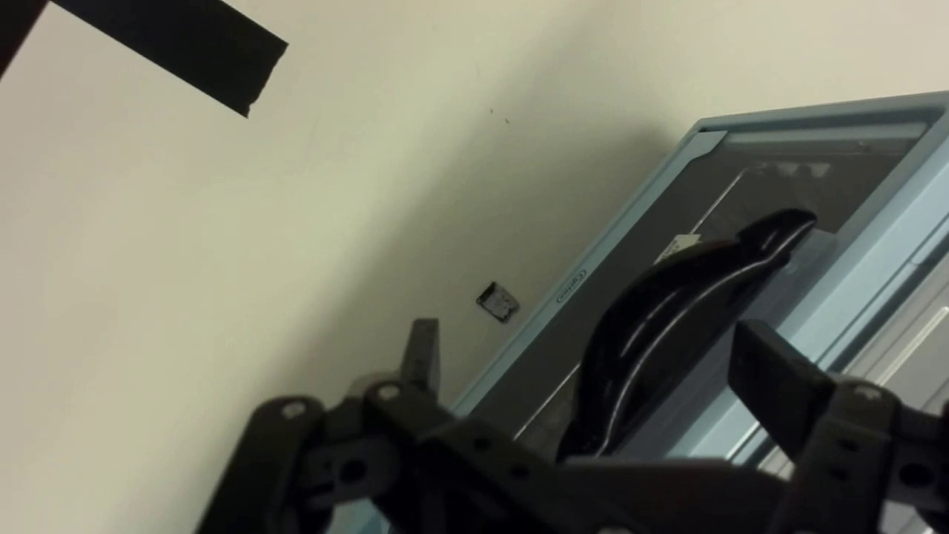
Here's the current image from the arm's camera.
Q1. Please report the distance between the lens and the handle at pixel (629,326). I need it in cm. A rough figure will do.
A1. Roughly 20 cm.

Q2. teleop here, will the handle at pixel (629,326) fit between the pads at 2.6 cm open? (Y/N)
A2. N.

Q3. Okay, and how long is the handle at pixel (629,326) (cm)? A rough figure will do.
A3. Roughly 11 cm.

